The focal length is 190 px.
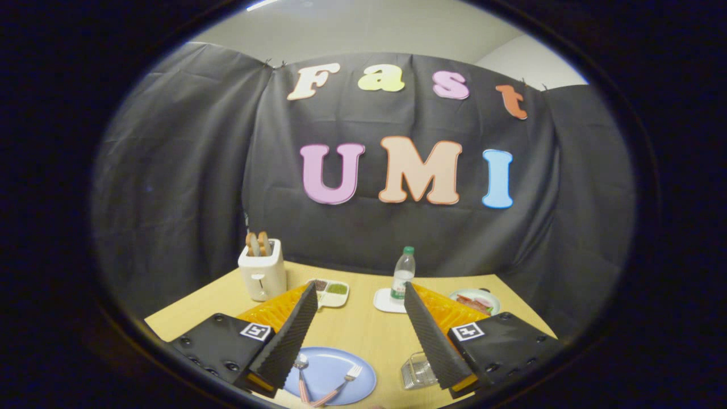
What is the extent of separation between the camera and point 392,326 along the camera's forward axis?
1.373 feet

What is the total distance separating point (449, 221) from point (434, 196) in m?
0.136

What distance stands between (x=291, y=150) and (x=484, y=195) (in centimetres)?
91.9

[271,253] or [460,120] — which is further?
[460,120]

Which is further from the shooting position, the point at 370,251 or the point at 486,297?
the point at 370,251

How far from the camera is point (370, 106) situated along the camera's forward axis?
28.72 inches

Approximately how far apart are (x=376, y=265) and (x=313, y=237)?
321mm

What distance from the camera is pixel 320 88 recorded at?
0.757m

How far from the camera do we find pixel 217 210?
75.1 cm

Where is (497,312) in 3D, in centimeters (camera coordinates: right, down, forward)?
(41.3, 36.3, 39.1)

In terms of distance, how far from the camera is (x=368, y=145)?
2.453 feet

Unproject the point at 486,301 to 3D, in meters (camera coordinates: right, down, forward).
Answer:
(0.405, 0.348, 0.464)

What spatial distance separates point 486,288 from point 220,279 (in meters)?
1.050

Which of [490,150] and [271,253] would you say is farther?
[490,150]

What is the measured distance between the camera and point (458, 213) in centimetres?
70.9

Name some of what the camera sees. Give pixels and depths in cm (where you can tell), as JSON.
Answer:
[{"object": "toaster", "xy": [262, 272], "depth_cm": 43.8}, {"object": "divided dish", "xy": [331, 292], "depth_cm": 55.9}, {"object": "water bottle", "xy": [404, 272]}, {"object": "plain white room wall", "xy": [363, 28]}]

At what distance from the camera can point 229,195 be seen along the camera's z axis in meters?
0.816

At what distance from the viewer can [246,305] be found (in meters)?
0.415
